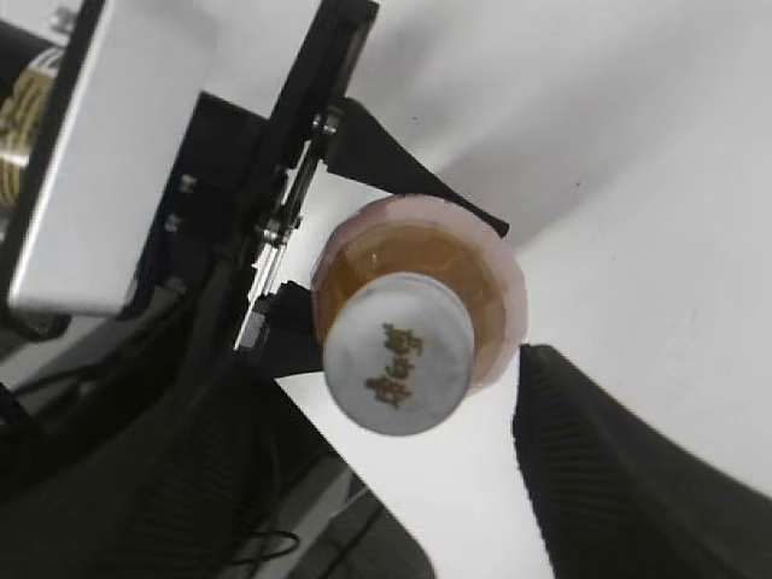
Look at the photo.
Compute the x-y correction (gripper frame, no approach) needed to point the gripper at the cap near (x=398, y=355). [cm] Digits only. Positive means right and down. (0.3, -1.3)
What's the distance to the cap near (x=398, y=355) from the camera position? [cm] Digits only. 11.0
